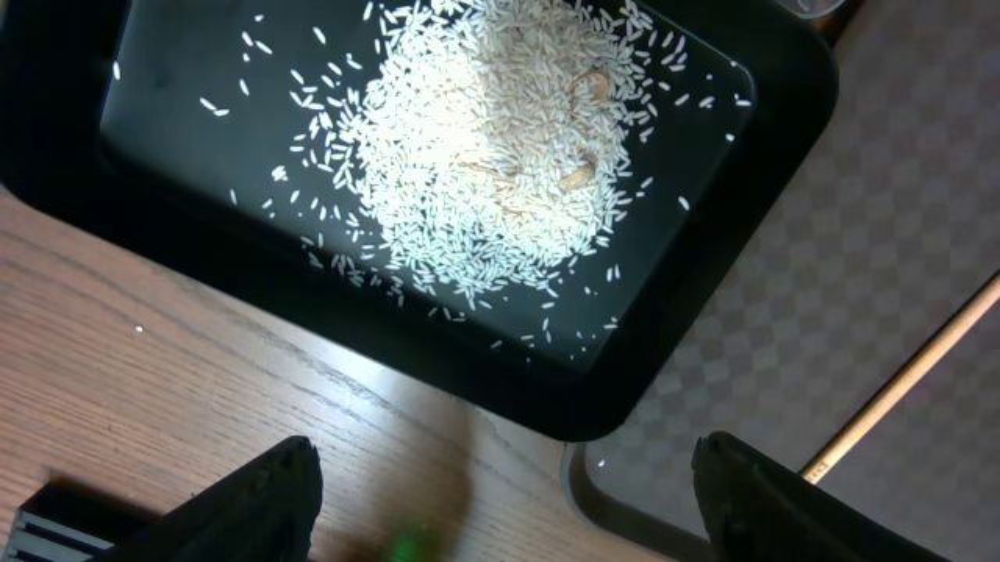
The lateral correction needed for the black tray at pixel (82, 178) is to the left.
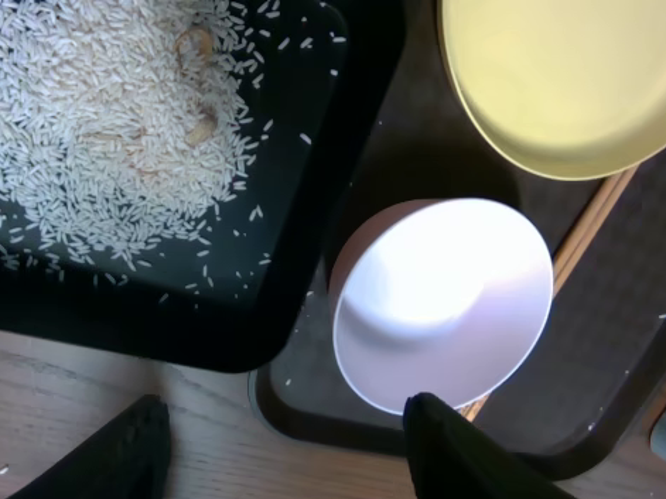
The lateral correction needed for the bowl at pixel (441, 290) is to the right.
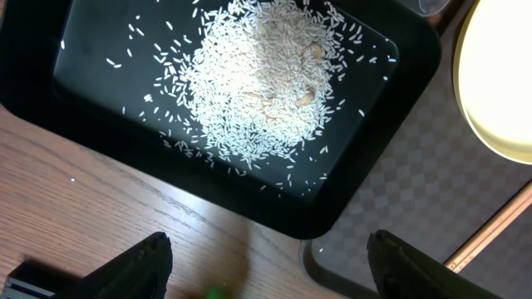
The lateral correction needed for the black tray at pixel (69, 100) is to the left.
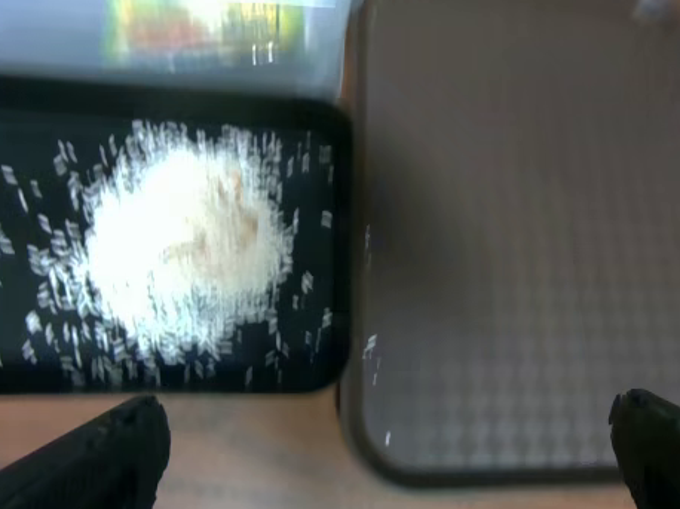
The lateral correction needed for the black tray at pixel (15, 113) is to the left.
